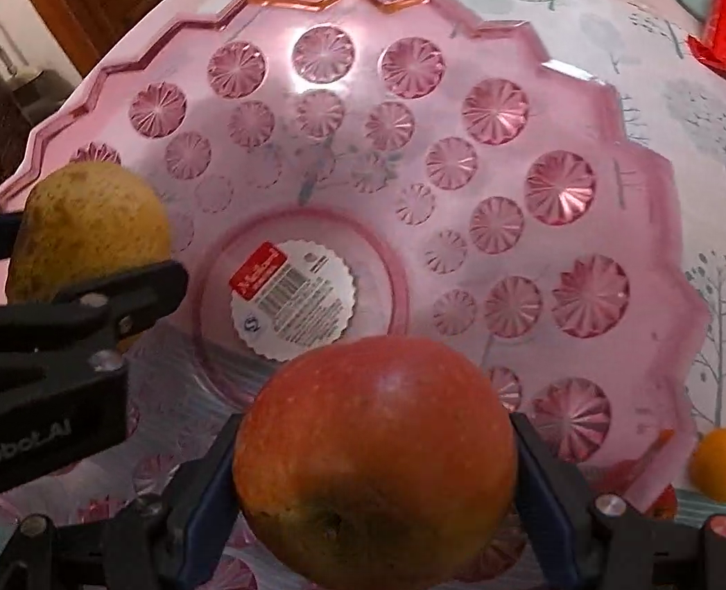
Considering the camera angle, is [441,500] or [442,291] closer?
[441,500]

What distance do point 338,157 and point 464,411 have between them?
0.486ft

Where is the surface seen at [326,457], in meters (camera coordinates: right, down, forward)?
(-0.007, 0.030, 0.075)

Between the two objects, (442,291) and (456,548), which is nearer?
(456,548)

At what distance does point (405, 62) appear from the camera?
172mm

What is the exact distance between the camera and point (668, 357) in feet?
0.314

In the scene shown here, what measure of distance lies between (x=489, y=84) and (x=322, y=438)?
0.153m

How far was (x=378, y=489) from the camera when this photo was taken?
0.234ft

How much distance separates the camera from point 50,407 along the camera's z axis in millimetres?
63

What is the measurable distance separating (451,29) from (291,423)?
0.168m

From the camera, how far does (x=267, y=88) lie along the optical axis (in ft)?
0.613

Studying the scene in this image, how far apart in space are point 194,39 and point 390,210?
13.3 centimetres

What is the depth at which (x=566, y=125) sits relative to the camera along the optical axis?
0.139m

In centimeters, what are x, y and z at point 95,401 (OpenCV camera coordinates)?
(-5.5, 2.1, 7.2)

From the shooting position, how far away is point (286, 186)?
0.198 metres

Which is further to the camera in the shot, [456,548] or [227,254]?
[227,254]

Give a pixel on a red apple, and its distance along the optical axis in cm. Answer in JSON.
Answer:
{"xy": [376, 466], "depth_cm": 7.2}

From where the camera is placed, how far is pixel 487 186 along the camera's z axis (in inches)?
6.47
